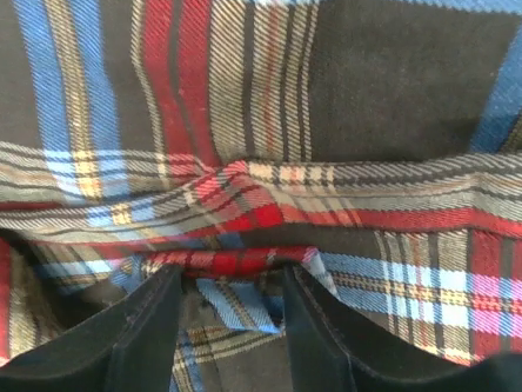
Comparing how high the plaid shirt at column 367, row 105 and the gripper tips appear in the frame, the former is higher.
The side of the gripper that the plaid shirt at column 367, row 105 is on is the right.
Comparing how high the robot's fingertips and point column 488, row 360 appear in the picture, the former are higher.
